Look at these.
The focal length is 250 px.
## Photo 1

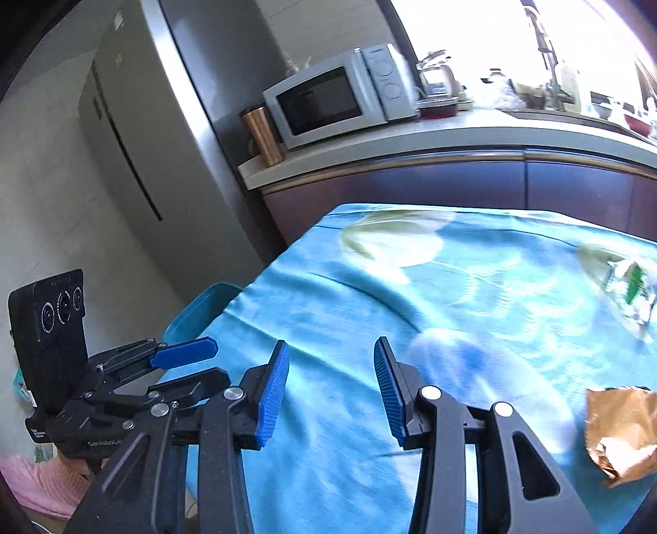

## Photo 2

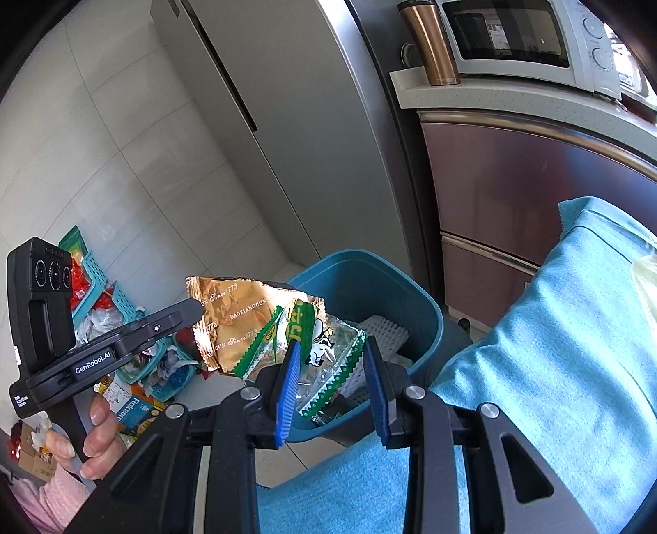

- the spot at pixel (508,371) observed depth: 11 cm
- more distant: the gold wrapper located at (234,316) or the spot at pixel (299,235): The spot at pixel (299,235)
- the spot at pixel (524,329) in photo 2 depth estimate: 12 cm
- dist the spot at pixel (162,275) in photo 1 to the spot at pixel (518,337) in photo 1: 164 cm
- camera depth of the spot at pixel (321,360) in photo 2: 12 cm
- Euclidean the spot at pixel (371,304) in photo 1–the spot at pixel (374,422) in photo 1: 12 cm
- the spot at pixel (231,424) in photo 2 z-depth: 6 cm
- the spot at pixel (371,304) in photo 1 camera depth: 24 cm
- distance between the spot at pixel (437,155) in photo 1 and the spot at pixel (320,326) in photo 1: 44 cm
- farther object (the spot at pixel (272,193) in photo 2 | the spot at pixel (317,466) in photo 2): The spot at pixel (272,193) in photo 2
